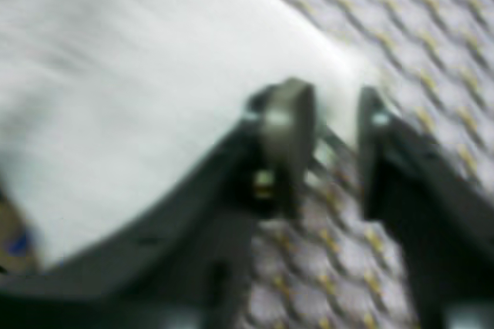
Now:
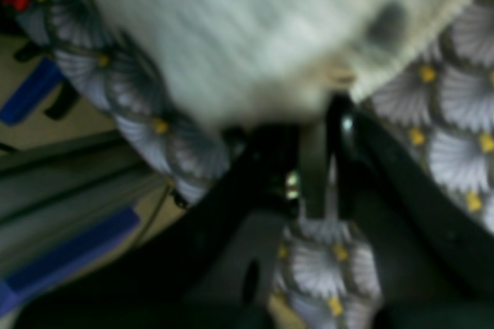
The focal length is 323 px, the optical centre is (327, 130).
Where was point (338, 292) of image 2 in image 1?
out of view
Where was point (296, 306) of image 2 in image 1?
out of view
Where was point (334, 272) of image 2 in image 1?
out of view
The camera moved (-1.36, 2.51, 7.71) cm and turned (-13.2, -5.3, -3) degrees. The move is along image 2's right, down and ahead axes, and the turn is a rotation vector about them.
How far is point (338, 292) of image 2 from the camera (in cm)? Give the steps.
Match in image 1: out of view, so can't triangulate
Estimated depth: about 14.2 cm
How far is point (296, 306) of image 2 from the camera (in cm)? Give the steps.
Match in image 1: out of view, so can't triangulate
Estimated depth: about 14.6 cm
